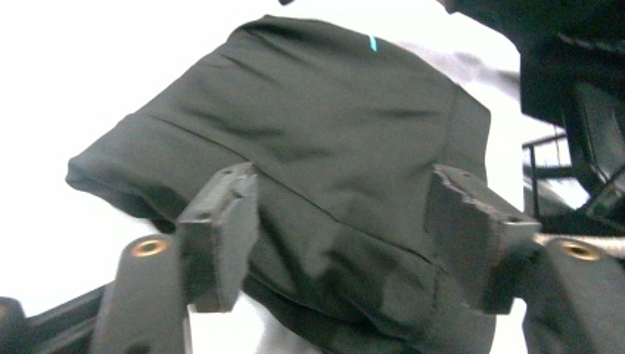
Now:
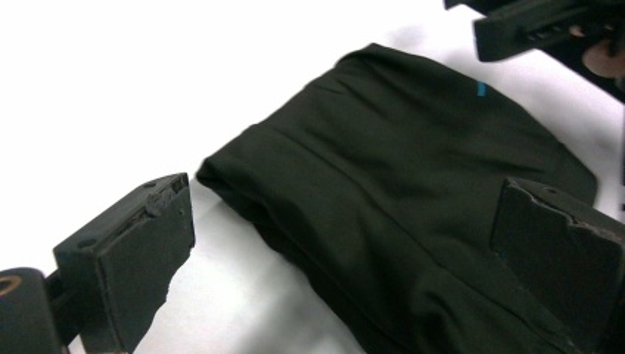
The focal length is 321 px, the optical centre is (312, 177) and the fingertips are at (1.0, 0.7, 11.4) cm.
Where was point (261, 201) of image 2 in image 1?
[137, 192]
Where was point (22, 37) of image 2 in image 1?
out of view
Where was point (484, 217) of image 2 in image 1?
[388, 165]
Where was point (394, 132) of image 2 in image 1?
[290, 97]
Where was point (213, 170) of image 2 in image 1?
[80, 171]
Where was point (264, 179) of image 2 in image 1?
[137, 169]
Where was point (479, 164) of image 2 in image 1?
[378, 116]
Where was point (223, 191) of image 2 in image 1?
[99, 191]
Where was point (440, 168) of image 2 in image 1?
[337, 127]
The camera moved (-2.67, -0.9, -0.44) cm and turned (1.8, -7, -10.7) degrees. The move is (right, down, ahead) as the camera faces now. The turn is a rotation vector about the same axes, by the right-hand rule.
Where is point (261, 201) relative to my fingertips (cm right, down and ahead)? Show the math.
Match in image 1: (137, 192)
Lens distortion: small
With the camera's turn undone = (137, 192) rotated by (-1.8, 7, 10.7) degrees = (184, 174)
Disparity in x = 184 - 261 = -77 px
Pixels from centre = 184 - 312 = -128 px
Depth = (focal length * move right - pixels from centre * move ahead) / disparity = (321 * (-2.67) - (-128) * (-0.44)) / (-77) = (-857.07 - 56.32) / (-77) = -913.39 / (-77) = 11.9 cm
Right of the camera = (x - centre x) * depth / focal length = (261 - 312) * 11.9 / 321 = -1.9 cm
Down from the camera = (y - centre y) * depth / focal length = (201 - 177) * 11.9 / 321 = 0.9 cm
From the fingertips = (right, down, depth) - fingertips = (-1.9, 0.9, 11.9) - (1.0, 0.7, 11.4) = (-2.9, 0.2, 0.5) cm
Is that point where the fingertips would close? maybe
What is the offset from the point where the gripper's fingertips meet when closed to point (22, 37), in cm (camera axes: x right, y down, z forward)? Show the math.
Match in image 1: out of view, so can't triangulate
Depth: about 17.6 cm
Right of the camera = (x - centre x) * depth / focal length = (22 - 312) * 17.6 / 321 = -15.9 cm
Down from the camera = (y - centre y) * depth / focal length = (37 - 177) * 17.6 / 321 = -7.7 cm
From the fingertips = (right, down, depth) - fingertips = (-15.9, -7.7, 17.6) - (1.0, 0.7, 11.4) = (-16.9, -8.4, 6.2) cm
Is that point where the fingertips would close? no
